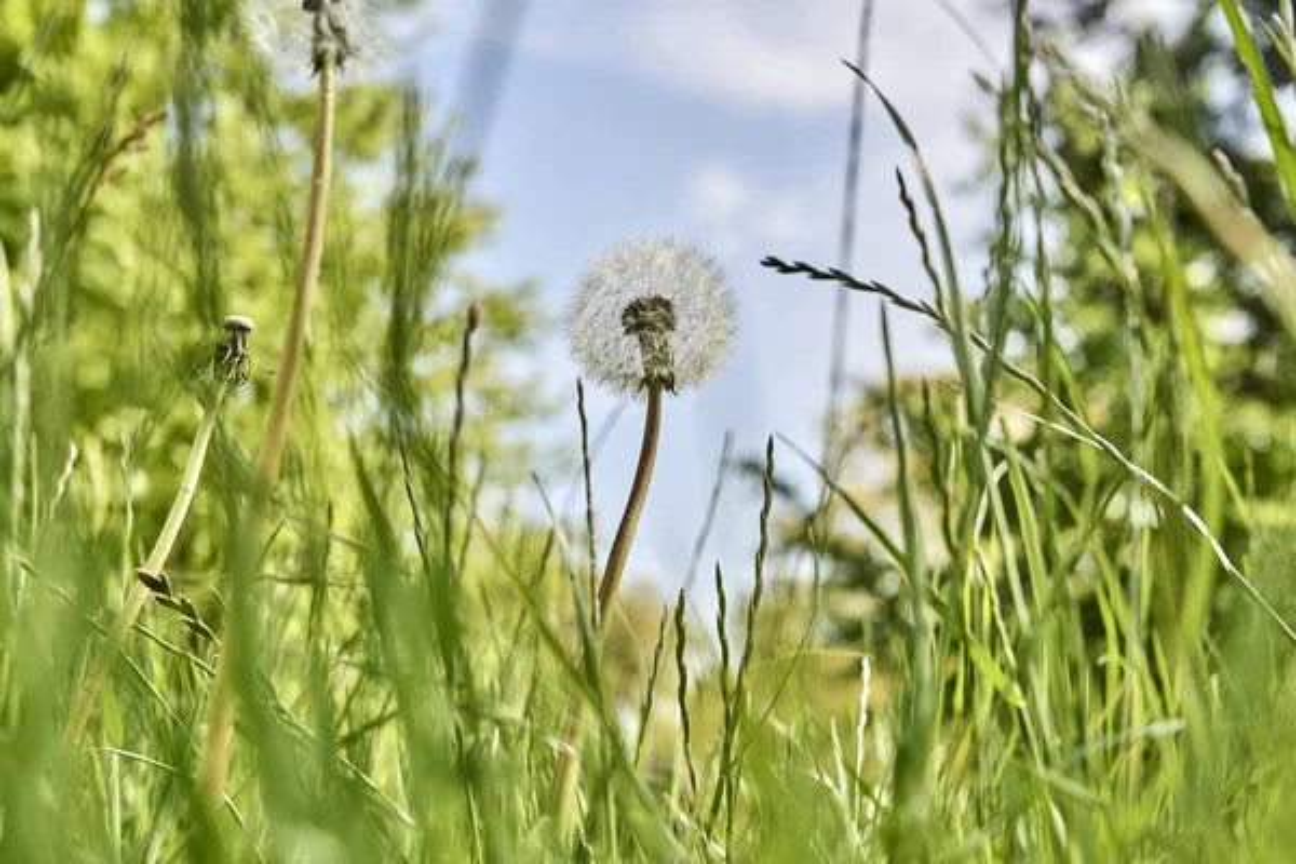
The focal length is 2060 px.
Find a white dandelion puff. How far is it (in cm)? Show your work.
Location: (651, 316)
Opposite edges: (571, 338), (733, 297)
Apparent span = √((733 - 571)² + (338 - 297)²) = 167 px
True span ≈ 4.9 cm
Depth = focal length · true span / apparent span = 2060 · 4.9 / 167 = 60.4 cm
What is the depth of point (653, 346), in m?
0.586
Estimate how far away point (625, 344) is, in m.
0.595
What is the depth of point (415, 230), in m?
0.398
